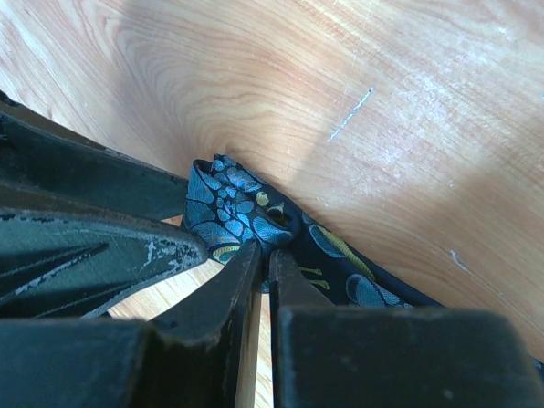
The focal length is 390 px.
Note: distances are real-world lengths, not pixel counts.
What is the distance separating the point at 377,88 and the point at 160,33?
0.343 ft

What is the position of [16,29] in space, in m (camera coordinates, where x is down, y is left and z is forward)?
(-0.111, 0.163, 0.251)

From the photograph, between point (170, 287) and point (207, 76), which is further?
point (170, 287)

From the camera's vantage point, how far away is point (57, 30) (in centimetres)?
22.2

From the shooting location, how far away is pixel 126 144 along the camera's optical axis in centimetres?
20.7

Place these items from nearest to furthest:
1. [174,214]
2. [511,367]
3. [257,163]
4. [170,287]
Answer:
1. [511,367]
2. [257,163]
3. [174,214]
4. [170,287]

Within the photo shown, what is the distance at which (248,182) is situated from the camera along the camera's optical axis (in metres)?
0.153

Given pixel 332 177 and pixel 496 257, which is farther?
pixel 332 177

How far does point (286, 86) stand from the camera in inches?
5.44

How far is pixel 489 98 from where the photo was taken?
0.101 meters

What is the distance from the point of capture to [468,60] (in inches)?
3.99

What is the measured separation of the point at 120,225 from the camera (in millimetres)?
129

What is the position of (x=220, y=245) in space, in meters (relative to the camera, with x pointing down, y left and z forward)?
(0.017, 0.020, 0.156)

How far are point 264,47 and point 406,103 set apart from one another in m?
0.057

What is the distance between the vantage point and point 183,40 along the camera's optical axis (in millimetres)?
164

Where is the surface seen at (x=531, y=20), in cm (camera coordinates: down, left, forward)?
(-4.4, -6.2, 9.1)

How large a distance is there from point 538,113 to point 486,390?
9.0 centimetres

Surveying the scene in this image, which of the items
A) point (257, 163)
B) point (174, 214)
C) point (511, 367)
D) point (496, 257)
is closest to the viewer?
point (511, 367)

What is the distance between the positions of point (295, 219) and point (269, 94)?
1.84 inches

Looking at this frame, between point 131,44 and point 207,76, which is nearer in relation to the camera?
point 207,76

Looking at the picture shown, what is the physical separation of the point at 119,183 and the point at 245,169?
0.053 m

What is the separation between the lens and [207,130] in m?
0.168
